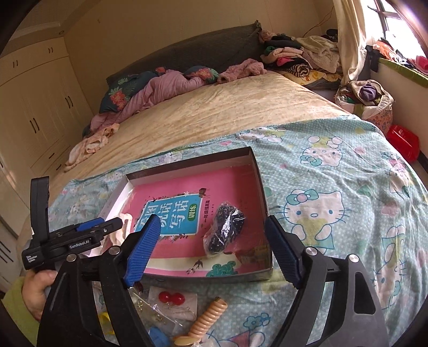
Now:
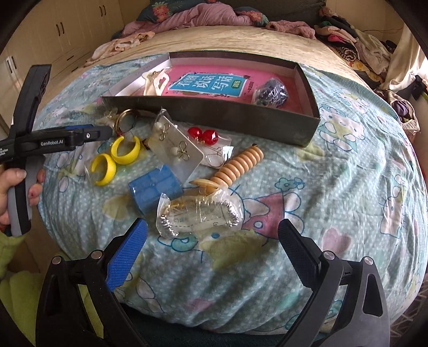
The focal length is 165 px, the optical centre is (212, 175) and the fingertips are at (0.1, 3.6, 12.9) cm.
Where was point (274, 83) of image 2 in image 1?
[225, 212]
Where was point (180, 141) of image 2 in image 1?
[154, 313]
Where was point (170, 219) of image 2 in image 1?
out of view
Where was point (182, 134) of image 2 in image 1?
[153, 308]
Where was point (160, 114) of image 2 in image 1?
[131, 292]
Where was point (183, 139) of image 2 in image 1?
[156, 312]
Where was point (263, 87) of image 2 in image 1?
[215, 221]
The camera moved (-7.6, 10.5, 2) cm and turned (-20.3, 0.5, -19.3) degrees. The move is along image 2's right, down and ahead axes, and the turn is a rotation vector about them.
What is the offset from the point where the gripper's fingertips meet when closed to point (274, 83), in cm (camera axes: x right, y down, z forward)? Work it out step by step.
In image 1: (225, 212)
Lens distortion: too large to triangulate
Depth ≈ 18.8 cm
Right of the camera ≈ 8.4 cm
Down from the camera ≈ -12.6 cm
From the fingertips = (right, down, depth) - fingertips = (8.4, -12.6, 18.8) - (0.1, 3.6, 12.9) = (8.3, -16.2, 5.9) cm
Between the fingers? no
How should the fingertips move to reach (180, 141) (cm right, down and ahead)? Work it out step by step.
In image 1: (154, 313)
Lens distortion: too large to triangulate
Depth ≈ 14.9 cm
Right of the camera ≈ -3.0 cm
Down from the camera ≈ -3.2 cm
From the fingertips = (right, down, depth) - fingertips = (-3.0, -3.2, 14.9) - (0.1, 3.6, 12.9) = (-3.1, -6.8, 2.0) cm
Between the fingers? no
